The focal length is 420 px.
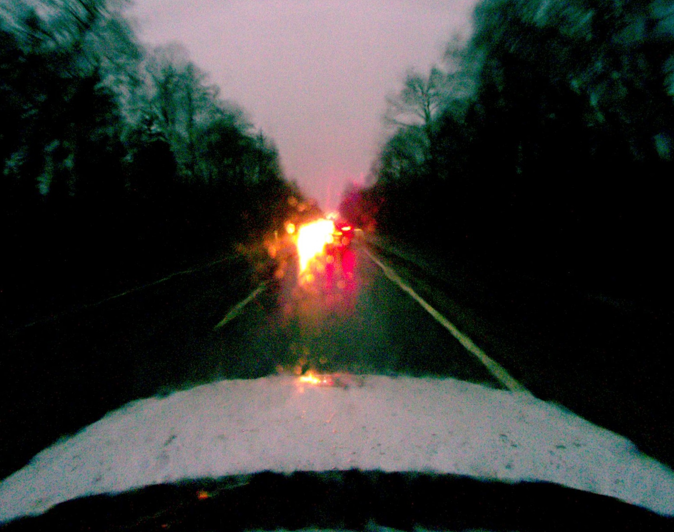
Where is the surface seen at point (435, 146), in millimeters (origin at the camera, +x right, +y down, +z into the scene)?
(8269, -9771, 33977)

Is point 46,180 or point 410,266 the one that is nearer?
point 410,266

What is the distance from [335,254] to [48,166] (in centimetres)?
1458

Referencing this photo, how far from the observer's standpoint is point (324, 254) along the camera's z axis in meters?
24.4

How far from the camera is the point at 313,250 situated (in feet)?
79.5

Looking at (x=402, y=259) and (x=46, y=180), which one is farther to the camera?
(x=46, y=180)

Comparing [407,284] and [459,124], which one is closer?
[407,284]

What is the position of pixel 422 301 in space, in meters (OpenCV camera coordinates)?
(1.58, 0.64, 7.82)

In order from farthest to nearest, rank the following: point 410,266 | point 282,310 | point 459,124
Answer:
point 459,124 > point 410,266 > point 282,310

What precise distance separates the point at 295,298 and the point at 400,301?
6.66 ft

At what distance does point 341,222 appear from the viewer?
946 inches

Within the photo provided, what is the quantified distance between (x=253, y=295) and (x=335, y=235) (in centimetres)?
1561

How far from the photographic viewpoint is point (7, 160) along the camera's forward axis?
1647 centimetres

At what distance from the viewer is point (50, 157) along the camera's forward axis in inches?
630

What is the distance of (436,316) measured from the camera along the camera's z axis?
6723 millimetres

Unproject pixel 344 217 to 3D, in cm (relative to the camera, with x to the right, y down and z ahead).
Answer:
(44, -276, 2412)

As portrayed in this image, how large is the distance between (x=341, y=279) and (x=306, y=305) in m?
16.8

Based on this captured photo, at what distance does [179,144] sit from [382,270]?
33.9 metres

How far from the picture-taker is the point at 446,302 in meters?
8.03

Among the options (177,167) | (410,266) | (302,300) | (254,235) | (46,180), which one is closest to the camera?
(302,300)

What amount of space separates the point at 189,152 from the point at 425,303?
127 feet

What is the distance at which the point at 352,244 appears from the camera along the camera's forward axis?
24.2 m

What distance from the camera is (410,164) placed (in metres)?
56.7
